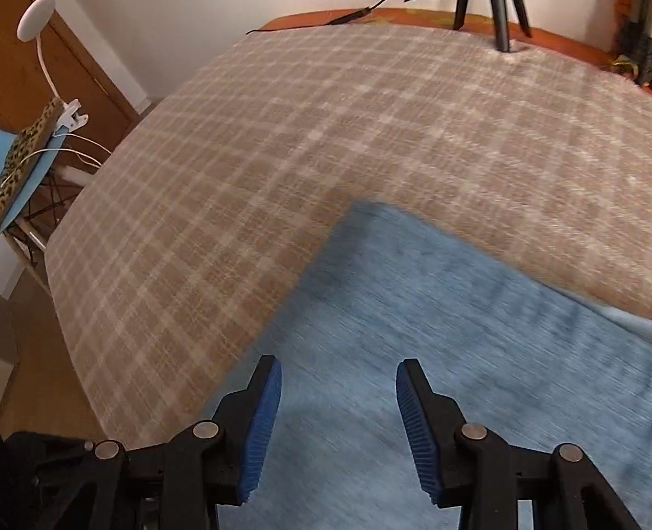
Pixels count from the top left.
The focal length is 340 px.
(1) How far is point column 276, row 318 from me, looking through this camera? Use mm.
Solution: Around 206 millimeters
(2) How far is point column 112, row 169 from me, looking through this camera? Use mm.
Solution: Around 424 millimeters
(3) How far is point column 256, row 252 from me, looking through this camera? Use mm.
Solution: Around 239 millimeters
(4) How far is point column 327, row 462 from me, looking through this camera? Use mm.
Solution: Around 157 millimeters
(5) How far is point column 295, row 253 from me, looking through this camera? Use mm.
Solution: Around 228 millimeters
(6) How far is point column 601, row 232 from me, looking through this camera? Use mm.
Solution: Around 164 millimeters
